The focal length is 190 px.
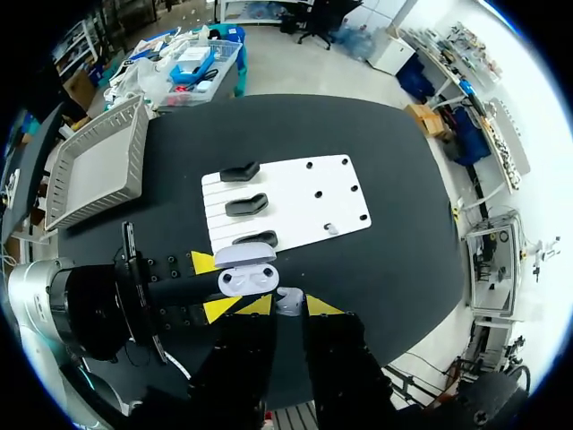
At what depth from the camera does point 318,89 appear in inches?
55.93

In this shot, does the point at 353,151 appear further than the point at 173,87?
No

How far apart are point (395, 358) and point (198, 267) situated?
1.596 ft

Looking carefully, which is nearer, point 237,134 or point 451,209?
point 237,134

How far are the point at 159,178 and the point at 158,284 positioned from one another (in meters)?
0.201

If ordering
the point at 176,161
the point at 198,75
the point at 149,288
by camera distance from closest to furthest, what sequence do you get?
the point at 149,288 → the point at 176,161 → the point at 198,75

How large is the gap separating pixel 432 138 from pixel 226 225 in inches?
100.07

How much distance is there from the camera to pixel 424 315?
0.362 meters

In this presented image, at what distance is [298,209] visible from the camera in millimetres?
332

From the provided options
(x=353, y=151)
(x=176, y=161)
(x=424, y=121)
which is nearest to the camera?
(x=176, y=161)

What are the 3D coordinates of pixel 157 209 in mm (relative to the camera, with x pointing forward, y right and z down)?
(288, -249, -29)

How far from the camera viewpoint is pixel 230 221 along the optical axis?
1.002 feet

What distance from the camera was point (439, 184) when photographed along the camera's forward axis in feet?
1.478

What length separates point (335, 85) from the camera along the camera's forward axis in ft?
4.860

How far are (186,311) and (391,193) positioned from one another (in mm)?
443

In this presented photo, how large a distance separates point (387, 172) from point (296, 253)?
294 mm

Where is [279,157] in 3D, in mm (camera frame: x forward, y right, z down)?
(352, -21, -132)

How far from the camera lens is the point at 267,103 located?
37.3 centimetres

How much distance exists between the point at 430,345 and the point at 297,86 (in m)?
2.806

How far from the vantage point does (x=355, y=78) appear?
158.4 centimetres

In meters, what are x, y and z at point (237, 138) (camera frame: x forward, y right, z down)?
(0.343, -0.107, -0.175)

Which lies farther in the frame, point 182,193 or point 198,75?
point 198,75

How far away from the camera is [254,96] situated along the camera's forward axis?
372 millimetres
